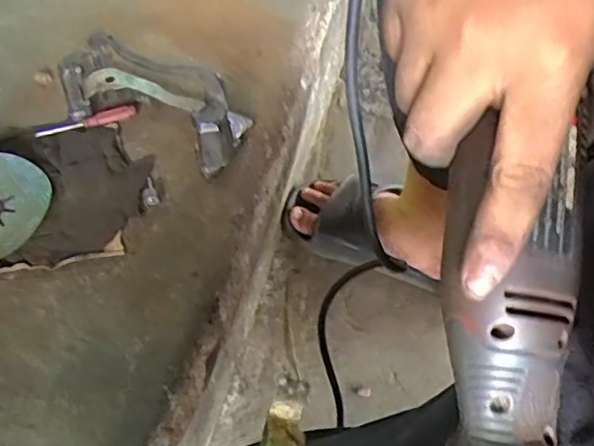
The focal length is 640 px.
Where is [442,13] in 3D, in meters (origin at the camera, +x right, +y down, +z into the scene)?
(0.047, -0.067, 0.208)

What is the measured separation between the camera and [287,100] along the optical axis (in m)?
0.678

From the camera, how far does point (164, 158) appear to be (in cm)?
63.7

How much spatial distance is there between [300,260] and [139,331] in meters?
0.324

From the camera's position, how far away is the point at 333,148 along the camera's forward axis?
916 mm

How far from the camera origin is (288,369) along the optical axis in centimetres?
73.7

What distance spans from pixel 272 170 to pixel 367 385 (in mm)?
270

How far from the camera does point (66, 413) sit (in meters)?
0.485

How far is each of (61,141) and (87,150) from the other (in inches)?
1.40

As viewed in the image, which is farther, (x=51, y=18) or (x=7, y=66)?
(x=51, y=18)

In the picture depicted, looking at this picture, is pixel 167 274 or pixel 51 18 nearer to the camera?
pixel 167 274

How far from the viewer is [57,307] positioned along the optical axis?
541mm

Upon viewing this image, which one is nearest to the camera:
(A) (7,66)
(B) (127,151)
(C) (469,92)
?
(C) (469,92)

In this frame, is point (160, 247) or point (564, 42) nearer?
point (564, 42)

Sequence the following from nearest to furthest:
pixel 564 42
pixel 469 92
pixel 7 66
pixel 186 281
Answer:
pixel 564 42 < pixel 469 92 < pixel 186 281 < pixel 7 66

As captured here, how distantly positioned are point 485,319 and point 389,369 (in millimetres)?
534

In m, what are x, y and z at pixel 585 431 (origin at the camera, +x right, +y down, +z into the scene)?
(0.107, 0.078, 0.235)

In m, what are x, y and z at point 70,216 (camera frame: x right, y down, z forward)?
(-0.203, -0.006, 0.573)

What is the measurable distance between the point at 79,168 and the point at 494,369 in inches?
18.93

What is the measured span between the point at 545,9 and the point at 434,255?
1.770 feet

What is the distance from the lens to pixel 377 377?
28.66 inches

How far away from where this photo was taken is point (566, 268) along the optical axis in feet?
0.734

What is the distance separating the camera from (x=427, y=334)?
75.3cm
